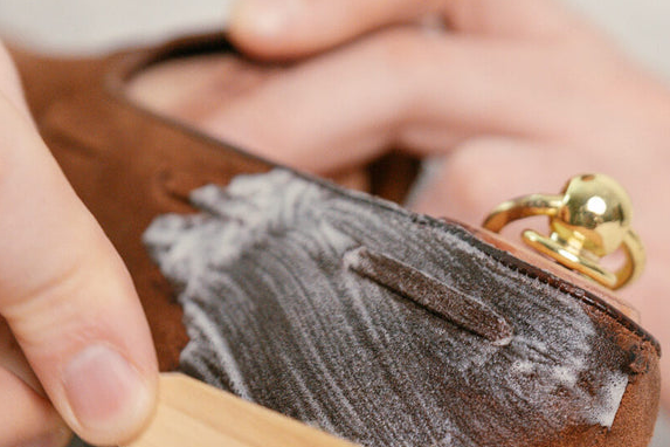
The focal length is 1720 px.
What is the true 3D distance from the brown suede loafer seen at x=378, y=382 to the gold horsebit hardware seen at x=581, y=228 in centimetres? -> The distance from the brown suede loafer seen at x=378, y=382 to the gold horsebit hardware seen at x=581, y=228 is 4.8 centimetres.
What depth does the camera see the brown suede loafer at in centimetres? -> The brown suede loafer appears at a camera distance of 28.5 centimetres.
